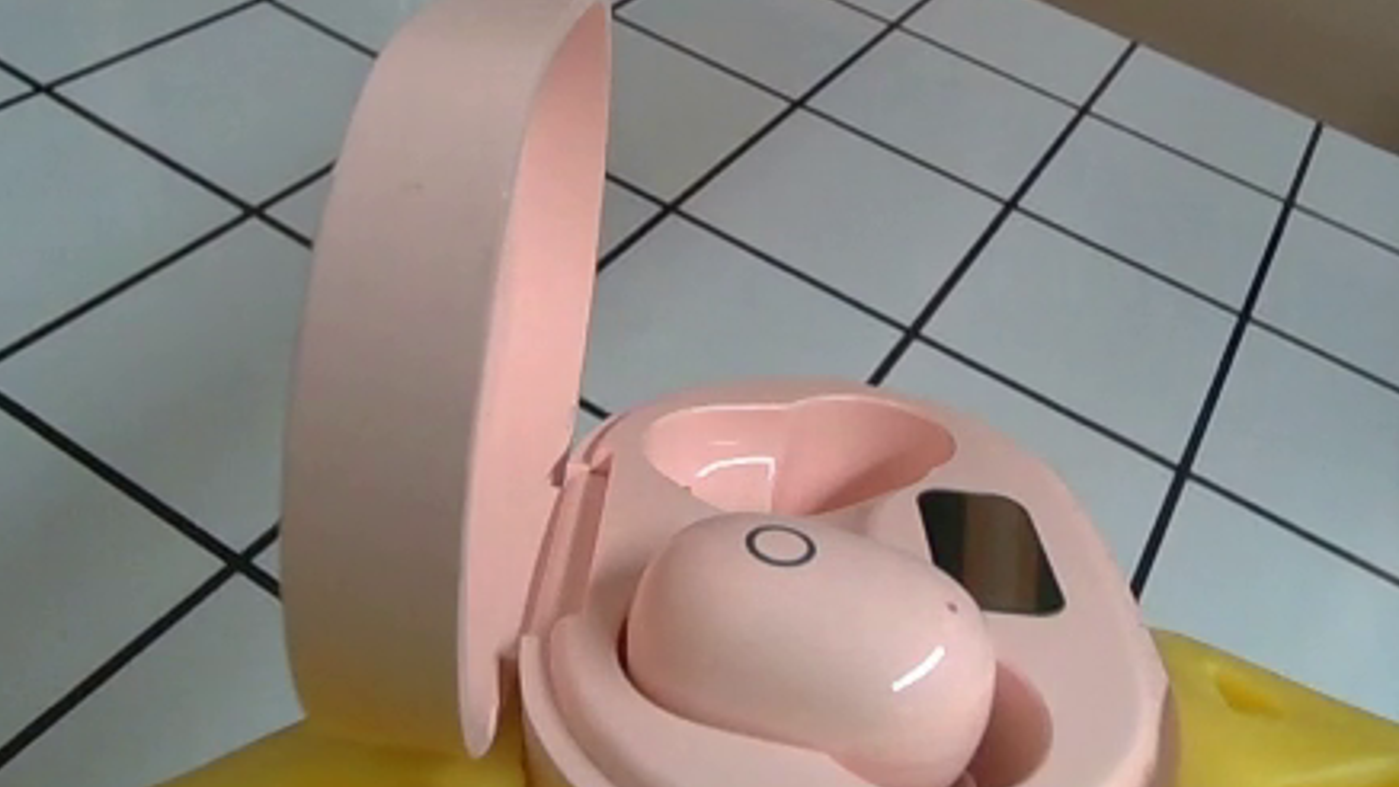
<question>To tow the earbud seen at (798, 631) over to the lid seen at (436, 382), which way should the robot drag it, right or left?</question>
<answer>left</answer>
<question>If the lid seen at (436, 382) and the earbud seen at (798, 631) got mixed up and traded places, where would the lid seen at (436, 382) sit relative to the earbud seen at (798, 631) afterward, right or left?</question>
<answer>right</answer>
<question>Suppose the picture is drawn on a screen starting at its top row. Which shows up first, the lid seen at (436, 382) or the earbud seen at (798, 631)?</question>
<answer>the lid</answer>
